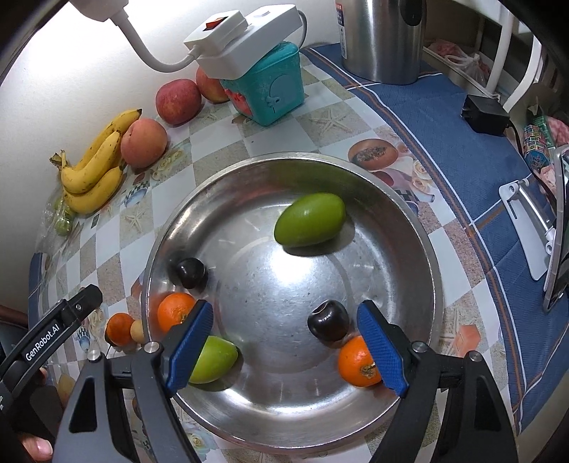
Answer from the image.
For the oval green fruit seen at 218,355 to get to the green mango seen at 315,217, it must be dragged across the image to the right.
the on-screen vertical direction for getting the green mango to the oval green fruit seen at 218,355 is down
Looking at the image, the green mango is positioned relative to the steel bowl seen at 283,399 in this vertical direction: up.
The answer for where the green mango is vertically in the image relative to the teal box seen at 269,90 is down.
